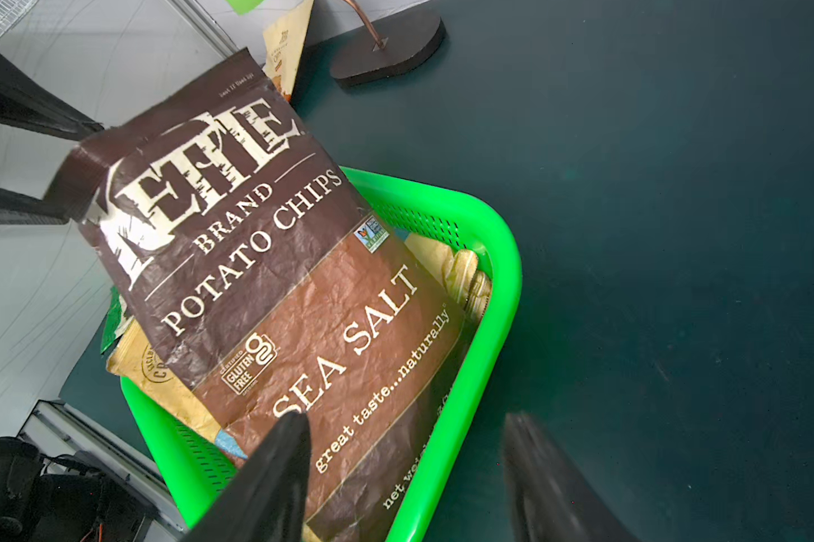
Q1. Is the green basket @ (501, 266) beyond a 7 cm straight-line reach from the fingertips of the gripper? (Y/N)
A1. Y

Q2. hey, in this photo is the brown Kettle bag @ (269, 266) on the left or right side of the green basket @ (501, 266)?
A2. Left

Q3. Would the fingertips stop short of the brown Kettle bag @ (269, 266) with the gripper advancing 30 cm? (Y/N)
A3. N

